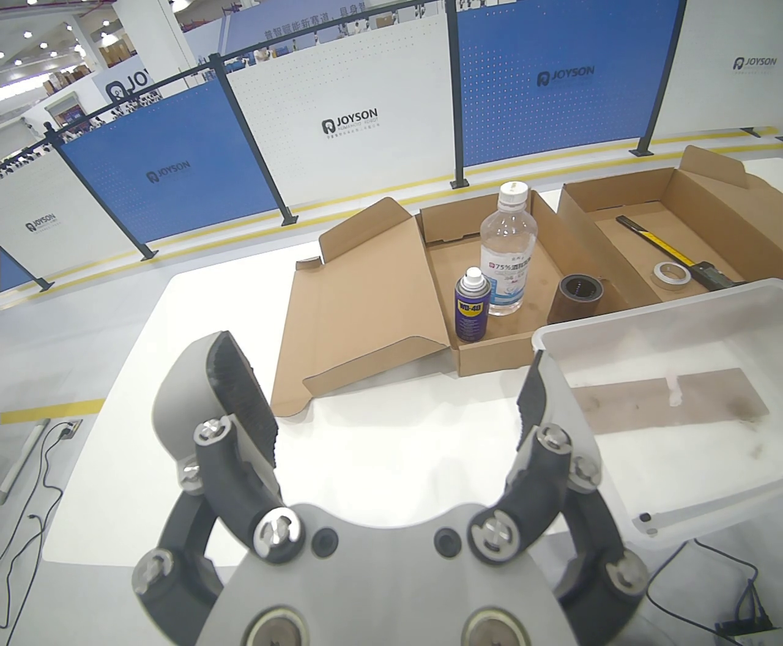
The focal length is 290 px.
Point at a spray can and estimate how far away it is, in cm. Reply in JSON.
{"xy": [471, 292], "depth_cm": 35.3}
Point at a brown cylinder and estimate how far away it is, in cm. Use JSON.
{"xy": [577, 297], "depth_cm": 37.2}
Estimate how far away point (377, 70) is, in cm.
183.4
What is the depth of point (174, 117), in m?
1.97
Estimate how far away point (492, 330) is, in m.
0.43
